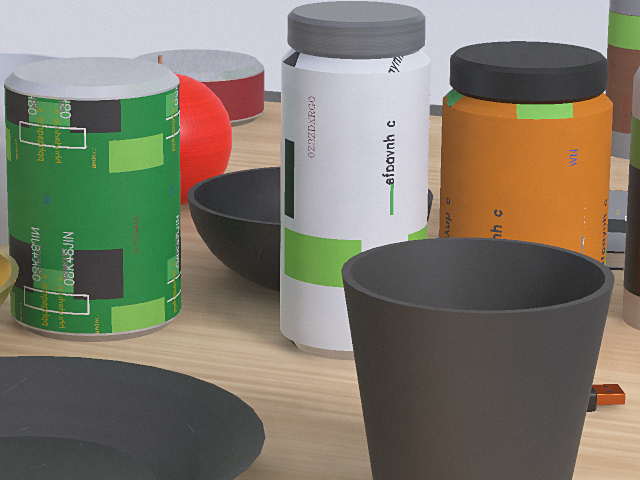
### Quick one: the spot at x=591, y=331 nearer the lens than the can near x=94, y=197?
Yes.

### Quick one: the spot at x=76, y=405 nearer the lens than the spot at x=179, y=208?
Yes.

### Estimate the camera's range to the jar near x=527, y=145. No need to be exact.
The camera's distance to the jar near x=527, y=145 comes out to 90 cm.

### How far away from the viewer does the spot at x=627, y=310 sit? No need to be exact.
From where the picture was taken, the spot at x=627, y=310 is about 97 cm away.

### Now find how far the jar near x=527, y=145 is from the can near x=94, y=197. No need to be exact.
Straight-line distance, the can near x=94, y=197 to the jar near x=527, y=145: 18 cm.

### Depth reading at the spot at x=133, y=119? No need to be exact.
Relative to the camera, the spot at x=133, y=119 sits at a depth of 92 cm.

### How far into the scene is the spot at x=30, y=192, counting from the camera? No need to be exact.
The spot at x=30, y=192 sits 93 cm from the camera.

